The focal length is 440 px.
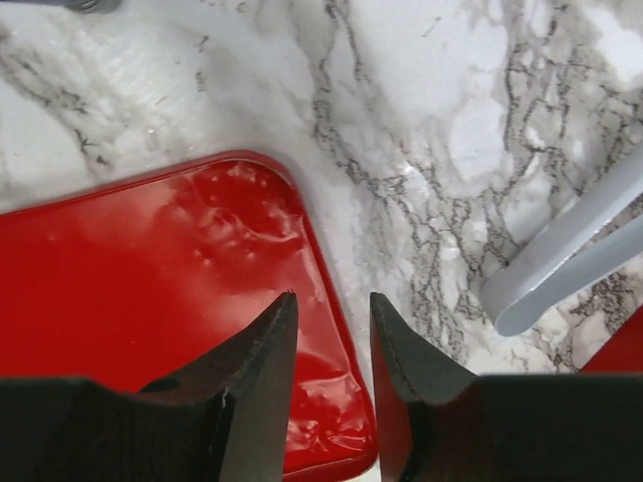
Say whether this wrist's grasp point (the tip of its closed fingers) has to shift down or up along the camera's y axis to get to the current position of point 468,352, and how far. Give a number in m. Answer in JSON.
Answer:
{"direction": "down", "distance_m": 0.037}

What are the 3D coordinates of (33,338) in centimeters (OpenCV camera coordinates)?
(-12.4, 4.3, 19.6)

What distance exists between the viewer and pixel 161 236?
0.18 meters

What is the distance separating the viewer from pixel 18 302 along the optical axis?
18.8 centimetres

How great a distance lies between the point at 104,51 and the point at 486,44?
13.2 centimetres

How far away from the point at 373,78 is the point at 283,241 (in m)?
0.07

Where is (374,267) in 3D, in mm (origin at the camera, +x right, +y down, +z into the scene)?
(24, 12, 192)

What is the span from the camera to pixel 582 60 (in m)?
0.16

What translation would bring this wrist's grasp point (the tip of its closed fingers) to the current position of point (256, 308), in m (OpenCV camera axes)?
(-0.033, 0.010, 0.049)

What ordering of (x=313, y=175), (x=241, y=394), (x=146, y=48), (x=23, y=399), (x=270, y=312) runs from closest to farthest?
(x=23, y=399), (x=241, y=394), (x=270, y=312), (x=146, y=48), (x=313, y=175)

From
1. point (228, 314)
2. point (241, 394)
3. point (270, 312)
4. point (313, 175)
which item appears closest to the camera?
point (241, 394)

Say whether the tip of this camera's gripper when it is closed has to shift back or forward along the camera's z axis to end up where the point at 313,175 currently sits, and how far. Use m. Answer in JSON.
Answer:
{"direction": "forward", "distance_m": 0.024}

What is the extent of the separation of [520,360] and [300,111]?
170mm

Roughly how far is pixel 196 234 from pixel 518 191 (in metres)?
0.14

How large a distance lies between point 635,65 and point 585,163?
0.04 m

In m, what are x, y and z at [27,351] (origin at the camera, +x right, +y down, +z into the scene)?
(-0.129, 0.049, 0.199)

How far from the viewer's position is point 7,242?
17.6 centimetres

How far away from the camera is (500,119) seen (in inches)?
6.53

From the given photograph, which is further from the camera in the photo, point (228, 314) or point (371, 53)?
point (228, 314)

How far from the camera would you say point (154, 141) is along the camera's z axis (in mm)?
164

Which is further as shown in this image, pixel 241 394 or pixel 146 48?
pixel 146 48

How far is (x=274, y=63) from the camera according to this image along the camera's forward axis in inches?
6.07

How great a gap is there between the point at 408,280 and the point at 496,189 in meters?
0.06

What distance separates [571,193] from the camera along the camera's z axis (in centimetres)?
18.1

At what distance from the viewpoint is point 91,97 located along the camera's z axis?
157mm

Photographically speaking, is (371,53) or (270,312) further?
(371,53)

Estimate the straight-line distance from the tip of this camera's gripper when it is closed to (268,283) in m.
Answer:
0.05
